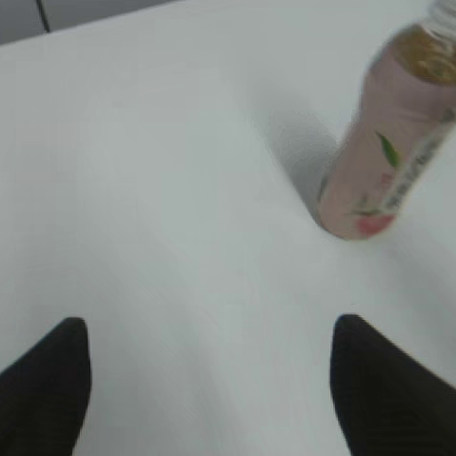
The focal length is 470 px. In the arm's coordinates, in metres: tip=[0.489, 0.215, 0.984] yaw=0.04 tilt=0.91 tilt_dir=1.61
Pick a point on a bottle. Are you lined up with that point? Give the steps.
Bottle: pixel (424, 81)
Where the gripper would land if lowered straight down: (202, 440)
Offset right in the picture ≈ 0.114 m
Offset up in the picture ≈ 0.158 m
Picture right, in the arm's axes = (cos(yaw), sin(yaw)) = (cos(0.04), sin(0.04)) = (0.999, 0.040)
Picture up, in the arm's axes = (-sin(yaw), cos(yaw)) = (-0.040, 0.999)
Move = offset right × picture right + offset up × picture up = 0.114 × (0.999, 0.040) + 0.158 × (-0.040, 0.999) = (0.108, 0.162) m
Target = tip + move = (0.489, 0.215) + (0.108, 0.162) = (0.597, 0.377) m
Length of the move = √(0.108² + 0.162²) = 0.195 m
Lined up (within 0.02 m)? 0.195 ≥ 0.02, so no
